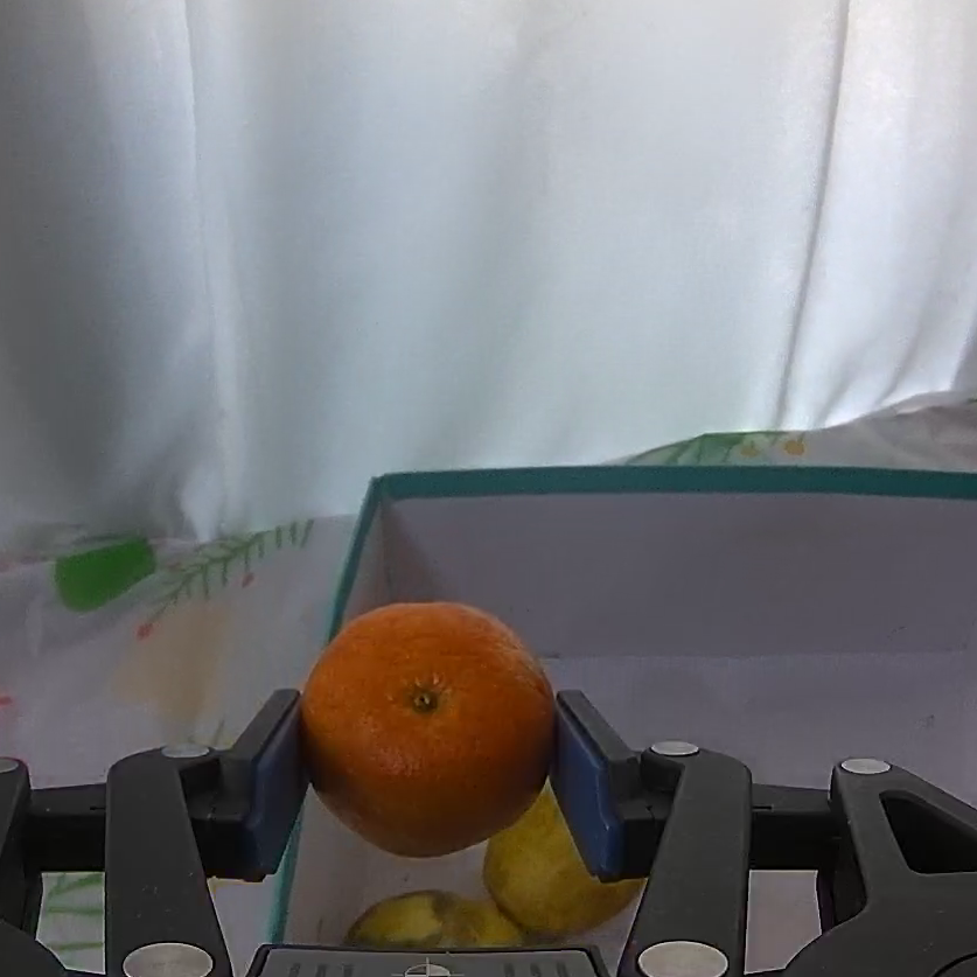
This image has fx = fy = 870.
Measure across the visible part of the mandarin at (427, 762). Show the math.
Real size ≈ 4.1 cm
Edge pixels: (427, 602), (427, 857)
Apparent size = 857 - 602 = 255 px
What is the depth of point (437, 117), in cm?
34.6
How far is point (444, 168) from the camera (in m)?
0.36
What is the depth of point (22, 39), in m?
0.28
